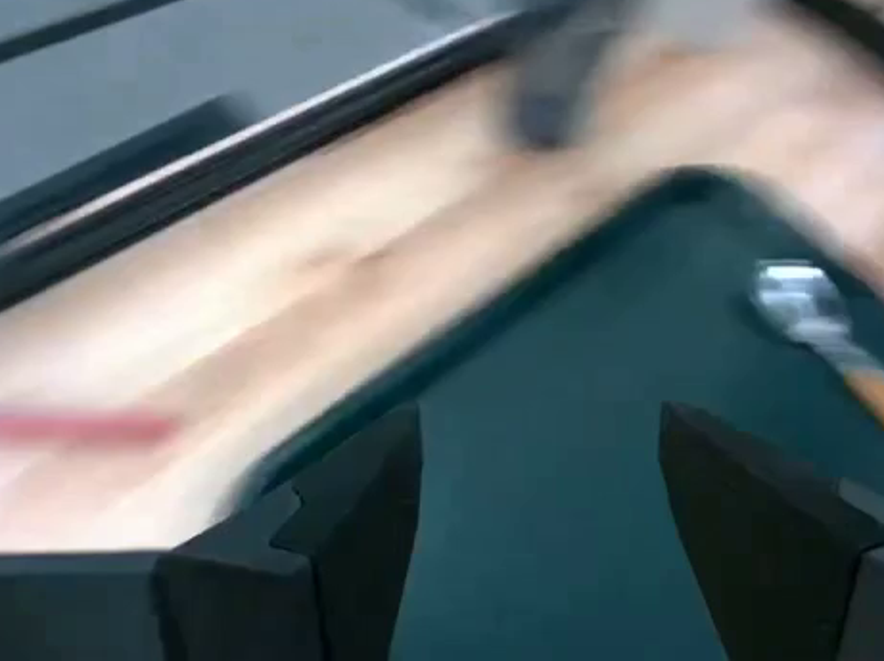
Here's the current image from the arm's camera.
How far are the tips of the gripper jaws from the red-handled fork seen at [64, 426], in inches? 13 inches
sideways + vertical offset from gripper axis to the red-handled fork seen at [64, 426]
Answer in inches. left by 9 inches, down by 4 inches
